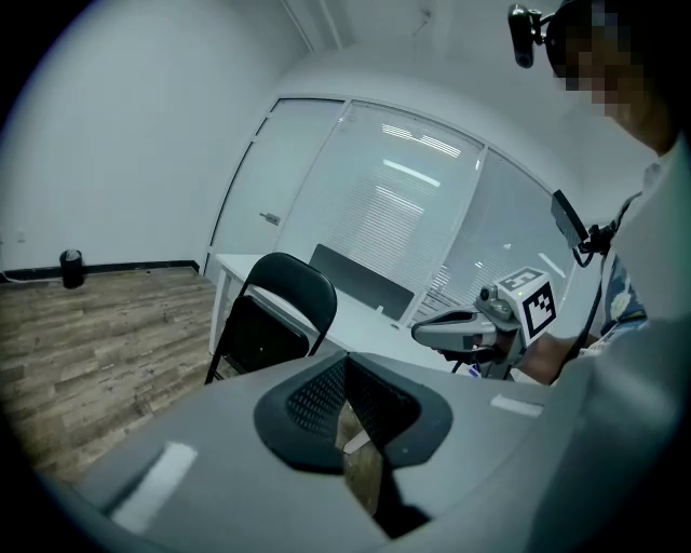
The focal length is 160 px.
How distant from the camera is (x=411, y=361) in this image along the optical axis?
70.7 cm

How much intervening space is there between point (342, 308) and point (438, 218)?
913 millimetres

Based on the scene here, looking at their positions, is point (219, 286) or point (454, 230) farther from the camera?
point (454, 230)

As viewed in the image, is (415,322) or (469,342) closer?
(469,342)

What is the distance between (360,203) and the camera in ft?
3.82

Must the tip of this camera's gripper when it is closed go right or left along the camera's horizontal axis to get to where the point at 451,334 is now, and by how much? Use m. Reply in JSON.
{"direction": "right", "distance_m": 0.126}

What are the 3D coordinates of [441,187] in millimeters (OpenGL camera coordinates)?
(721, 635, -1011)

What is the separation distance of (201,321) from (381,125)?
2280mm

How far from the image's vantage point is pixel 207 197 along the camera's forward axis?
4.638 ft

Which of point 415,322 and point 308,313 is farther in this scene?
point 415,322

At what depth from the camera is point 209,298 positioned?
4.710ft

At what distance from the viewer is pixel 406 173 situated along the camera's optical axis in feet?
3.50

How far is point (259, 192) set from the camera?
139.9cm

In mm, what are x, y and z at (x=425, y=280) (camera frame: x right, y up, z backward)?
(589, -48, -1083)

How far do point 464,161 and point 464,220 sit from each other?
0.50m

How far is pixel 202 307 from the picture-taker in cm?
127.0

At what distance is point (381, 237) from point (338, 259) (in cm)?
35.5

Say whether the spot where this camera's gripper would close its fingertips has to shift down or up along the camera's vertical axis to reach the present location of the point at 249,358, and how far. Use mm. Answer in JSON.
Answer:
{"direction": "down", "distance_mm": 365}

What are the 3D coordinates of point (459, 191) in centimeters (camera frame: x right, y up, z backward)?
(85.9, 60.5, -97.9)

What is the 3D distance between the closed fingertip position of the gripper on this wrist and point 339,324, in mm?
668

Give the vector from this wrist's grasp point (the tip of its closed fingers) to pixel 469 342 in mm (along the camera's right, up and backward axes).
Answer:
(148, -32, -53)

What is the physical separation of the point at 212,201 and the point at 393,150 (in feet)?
6.37

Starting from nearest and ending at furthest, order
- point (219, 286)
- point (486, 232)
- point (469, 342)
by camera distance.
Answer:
1. point (469, 342)
2. point (219, 286)
3. point (486, 232)

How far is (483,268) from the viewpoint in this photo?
976mm

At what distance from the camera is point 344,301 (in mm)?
1054

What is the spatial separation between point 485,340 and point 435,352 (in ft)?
3.16

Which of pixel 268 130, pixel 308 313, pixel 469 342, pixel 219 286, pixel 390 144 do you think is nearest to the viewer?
pixel 469 342
